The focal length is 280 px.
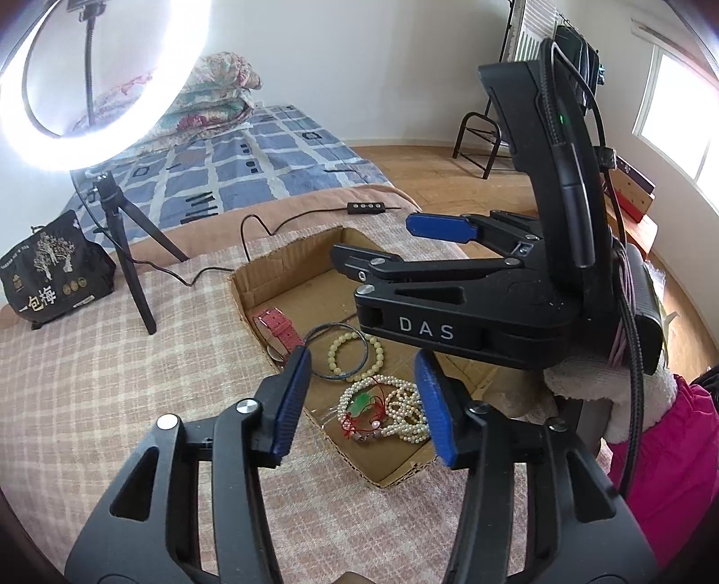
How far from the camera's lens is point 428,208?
1.169m

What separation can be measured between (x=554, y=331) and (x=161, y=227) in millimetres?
592

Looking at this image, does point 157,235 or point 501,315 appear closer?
point 501,315

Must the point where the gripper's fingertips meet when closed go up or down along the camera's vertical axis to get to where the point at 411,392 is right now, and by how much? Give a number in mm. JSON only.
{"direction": "down", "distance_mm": 72}

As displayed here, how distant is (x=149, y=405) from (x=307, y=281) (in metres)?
0.251

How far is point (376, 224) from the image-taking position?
46.0cm

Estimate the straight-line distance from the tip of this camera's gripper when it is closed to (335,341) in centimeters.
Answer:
17.0

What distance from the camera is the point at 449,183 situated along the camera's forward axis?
4.619 feet

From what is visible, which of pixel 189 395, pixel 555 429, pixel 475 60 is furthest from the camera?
pixel 475 60

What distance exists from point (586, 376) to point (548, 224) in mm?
58

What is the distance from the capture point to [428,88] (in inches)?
57.74

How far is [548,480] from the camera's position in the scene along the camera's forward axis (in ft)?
0.146

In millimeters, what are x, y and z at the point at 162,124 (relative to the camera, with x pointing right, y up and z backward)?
(-684, 550, -651)

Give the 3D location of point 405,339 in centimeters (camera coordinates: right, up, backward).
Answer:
(1.6, -2.0, -9.9)

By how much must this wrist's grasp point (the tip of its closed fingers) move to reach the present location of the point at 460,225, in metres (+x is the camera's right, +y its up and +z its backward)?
(0.067, 0.075, -0.046)

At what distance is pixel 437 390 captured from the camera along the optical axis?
8.6cm

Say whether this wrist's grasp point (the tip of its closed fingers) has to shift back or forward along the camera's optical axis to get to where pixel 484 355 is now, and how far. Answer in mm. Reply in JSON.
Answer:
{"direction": "back", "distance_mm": 47}

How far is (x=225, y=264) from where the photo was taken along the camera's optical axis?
1.183 feet

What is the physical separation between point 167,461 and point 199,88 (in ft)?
3.337

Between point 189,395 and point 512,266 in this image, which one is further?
point 189,395

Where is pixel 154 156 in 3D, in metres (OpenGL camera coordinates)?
(-0.706, 0.436, -0.676)

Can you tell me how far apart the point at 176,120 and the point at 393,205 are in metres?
0.827

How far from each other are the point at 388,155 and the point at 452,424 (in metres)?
1.703

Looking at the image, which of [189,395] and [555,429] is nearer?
[555,429]

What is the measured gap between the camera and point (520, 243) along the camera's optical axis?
0.403 feet

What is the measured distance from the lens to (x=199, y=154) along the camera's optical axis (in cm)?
68.0

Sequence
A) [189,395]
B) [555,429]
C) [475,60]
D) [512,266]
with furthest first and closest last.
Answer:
[475,60]
[189,395]
[512,266]
[555,429]
